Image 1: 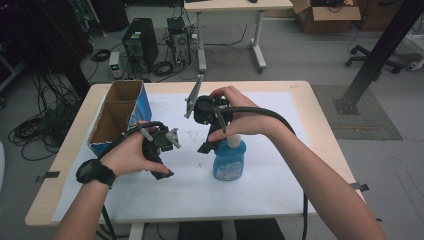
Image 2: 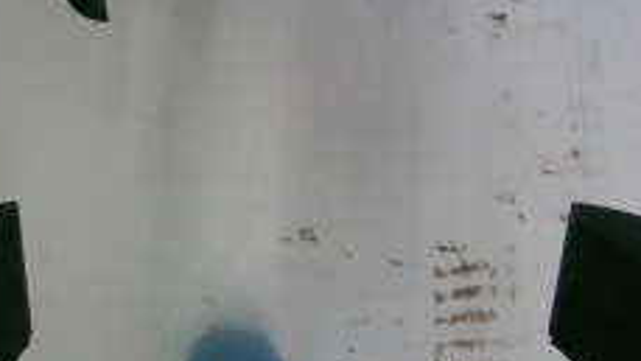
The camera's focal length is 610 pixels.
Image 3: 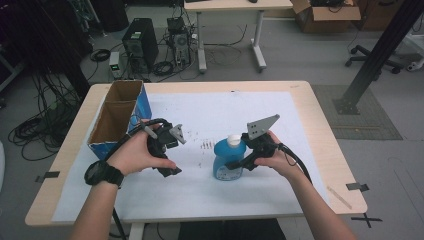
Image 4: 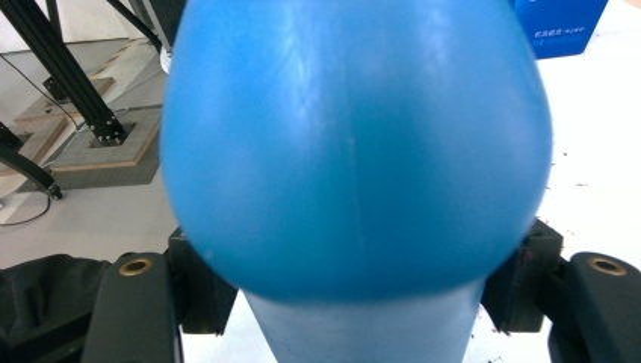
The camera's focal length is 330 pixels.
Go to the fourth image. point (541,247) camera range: 69 millimeters
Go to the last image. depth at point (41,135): 1630 millimeters
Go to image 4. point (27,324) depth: 301 millimeters
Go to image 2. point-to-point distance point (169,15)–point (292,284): 143 millimeters
